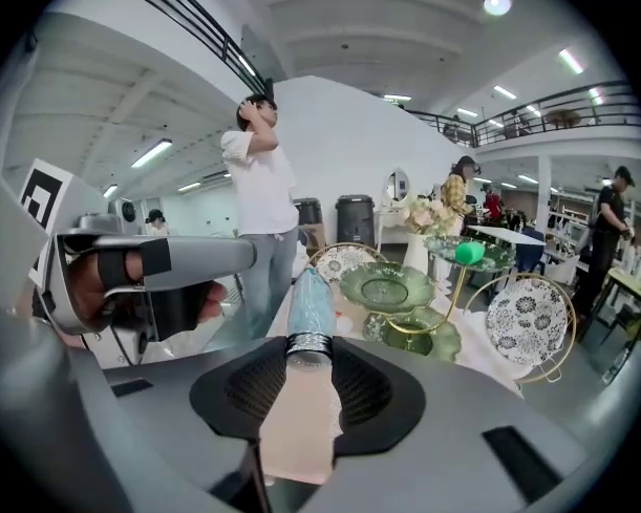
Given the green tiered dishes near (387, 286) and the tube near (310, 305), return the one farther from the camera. Looks like the green tiered dishes.
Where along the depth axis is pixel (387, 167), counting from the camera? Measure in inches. Depth: 103.3 in.
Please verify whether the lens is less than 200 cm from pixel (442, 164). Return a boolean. false
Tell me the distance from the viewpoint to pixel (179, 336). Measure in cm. About 137.6 cm.
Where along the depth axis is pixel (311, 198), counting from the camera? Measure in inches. Looks like 99.3 in.
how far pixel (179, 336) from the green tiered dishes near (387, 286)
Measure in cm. About 227.8 cm, straight-line.
